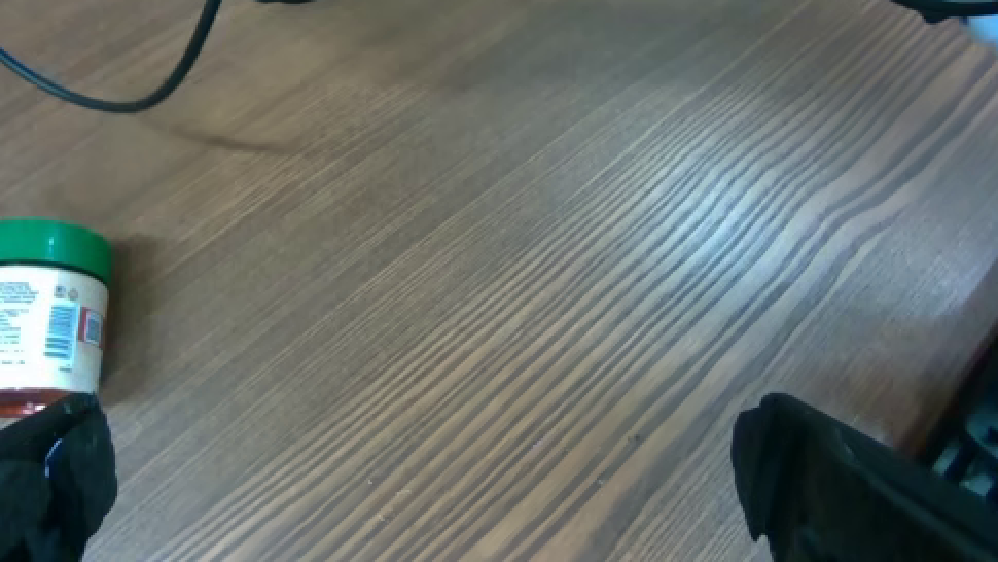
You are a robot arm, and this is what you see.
the label near 27,307 offset left or right of the fingertips (inches)	7.3 to the left
end effector advance needed to reach the jar (inches)	6.4
required lateral move for the jar	left
